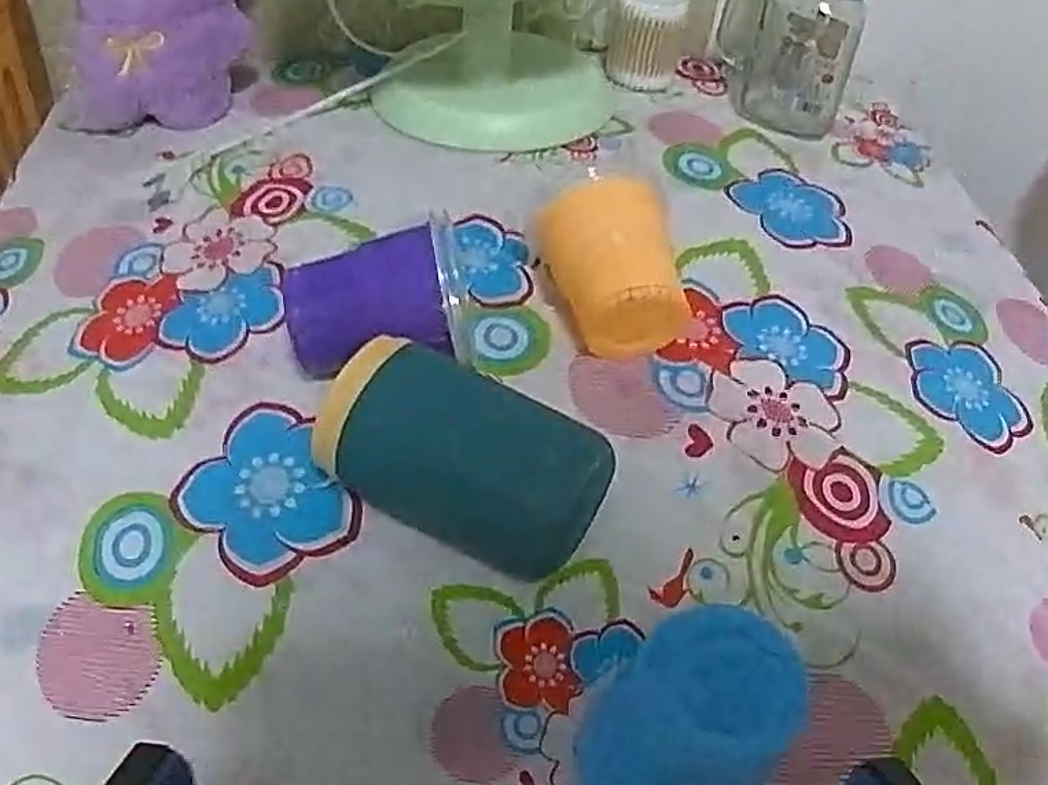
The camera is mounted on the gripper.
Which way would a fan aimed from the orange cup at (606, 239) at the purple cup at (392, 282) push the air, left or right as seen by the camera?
left
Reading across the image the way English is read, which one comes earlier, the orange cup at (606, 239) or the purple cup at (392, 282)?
the purple cup
